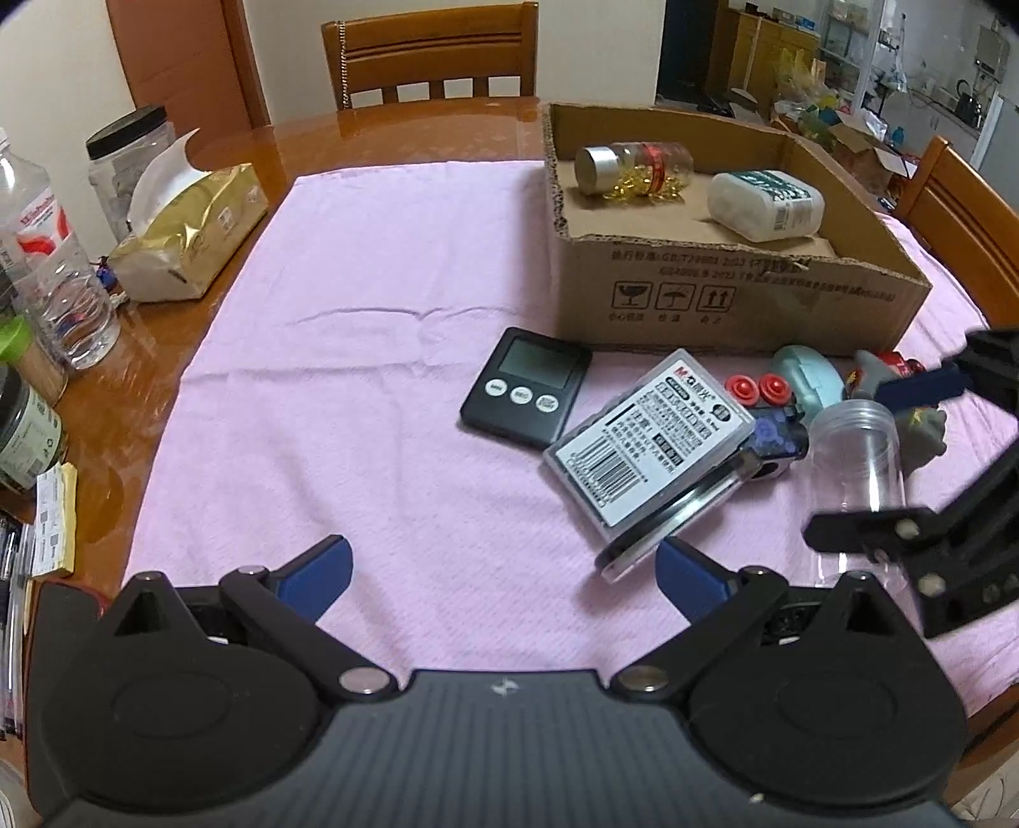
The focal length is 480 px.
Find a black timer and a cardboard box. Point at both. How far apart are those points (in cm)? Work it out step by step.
Black timer: pixel (521, 398), depth ≈ 24.3 cm
Cardboard box: pixel (642, 274), depth ≈ 22.5 cm
Offset in the image plane ≈ 8.7 cm
Depth offset = 24.3 − 22.5 = 1.8 cm
Total distance = √(offset in the image plane² + depth offset²) = √(8.7² + 1.8²) = 8.9 cm
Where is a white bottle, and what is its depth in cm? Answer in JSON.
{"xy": [765, 205], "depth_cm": 27.4}
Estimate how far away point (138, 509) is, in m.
0.216
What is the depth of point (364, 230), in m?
0.350
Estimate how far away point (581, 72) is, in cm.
164.5
